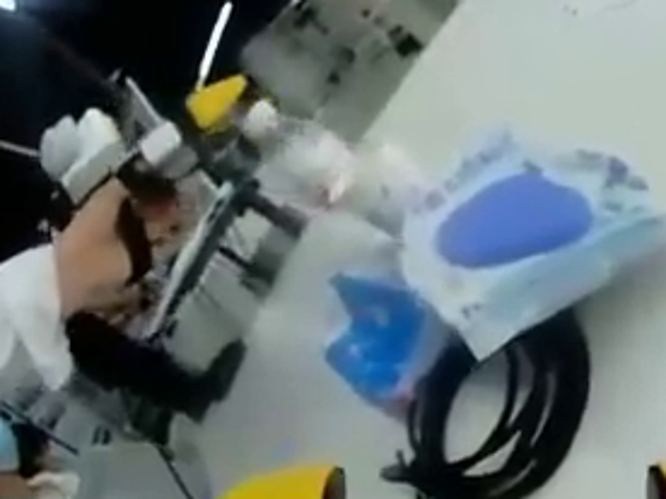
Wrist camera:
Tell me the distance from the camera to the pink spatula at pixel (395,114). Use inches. can't see any pink spatula
